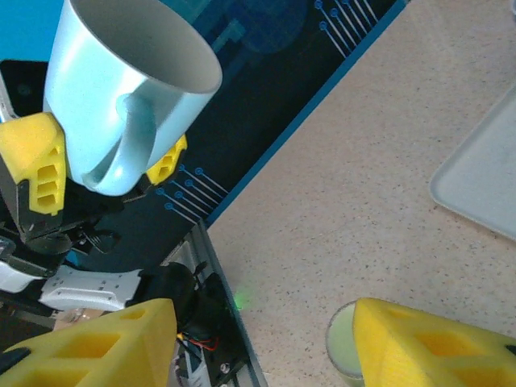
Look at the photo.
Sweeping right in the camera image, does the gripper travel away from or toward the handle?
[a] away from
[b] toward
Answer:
[a] away from
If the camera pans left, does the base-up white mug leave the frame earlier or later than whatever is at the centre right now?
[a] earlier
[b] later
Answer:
[b] later
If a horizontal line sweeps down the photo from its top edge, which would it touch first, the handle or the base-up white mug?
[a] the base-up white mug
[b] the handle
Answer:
[a] the base-up white mug
